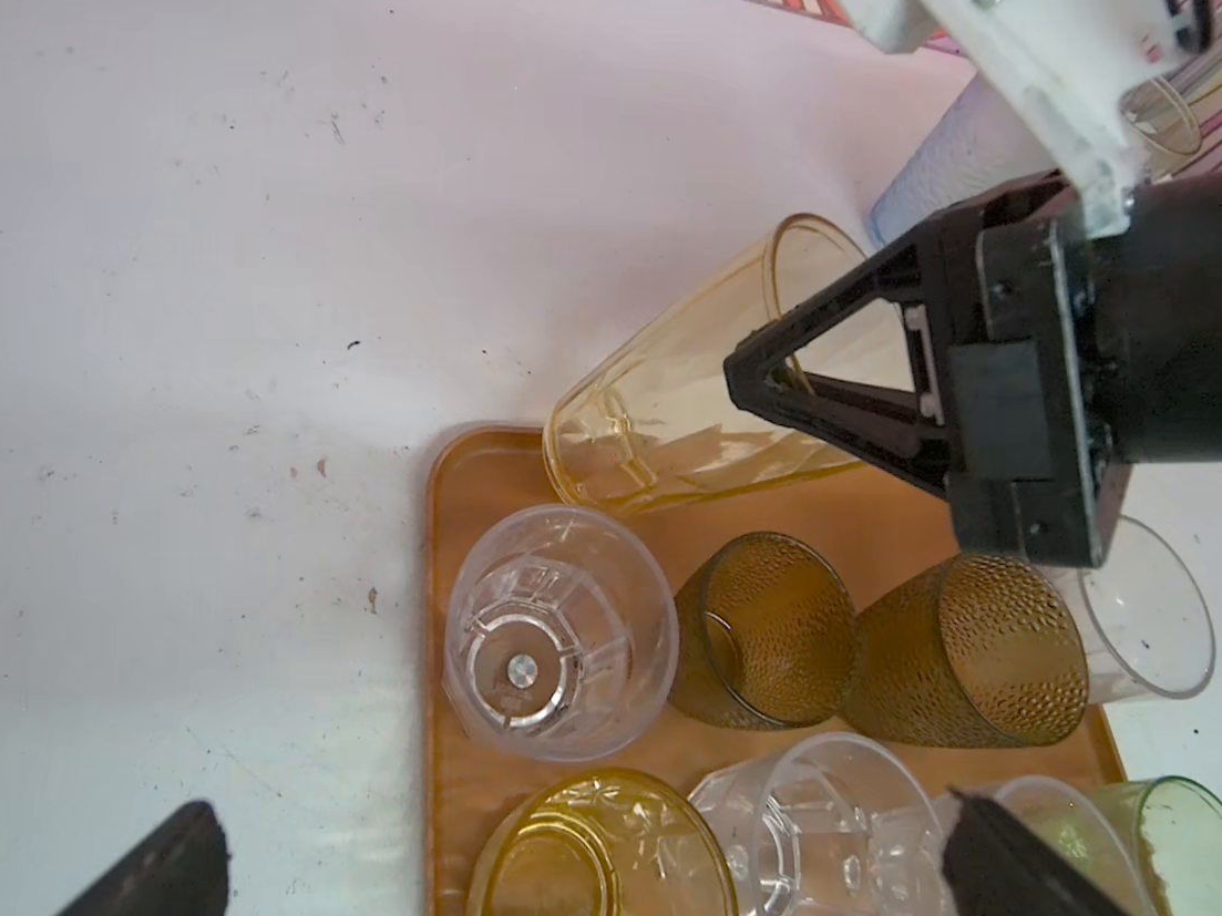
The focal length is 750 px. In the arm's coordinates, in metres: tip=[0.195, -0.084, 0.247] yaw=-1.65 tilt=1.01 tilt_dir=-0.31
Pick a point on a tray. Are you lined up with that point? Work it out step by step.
Tray: pixel (472, 498)
Going straight down, the gripper lands at: (372, 862)
Offset right in the picture ~ 0.029 m
Offset up in the picture ~ 0.145 m
Picture right, in the arm's axes = (cos(yaw), sin(yaw)) = (cos(-1.65), sin(-1.65)) = (-0.079, -0.997)
Picture up, in the arm's axes = (-sin(yaw), cos(yaw)) = (0.997, -0.079)
Move = offset right * picture right + offset up * picture up = 0.029 * (-0.079, -0.997) + 0.145 * (0.997, -0.079) = (0.142, -0.040) m
New position = tip + move = (0.195, -0.084) + (0.142, -0.040) = (0.337, -0.124) m
Distance to move = sqrt(0.142**2 + (-0.040)**2) = 0.148 m
Lined up (within 0.02 m)? 0.148 >= 0.02, so no
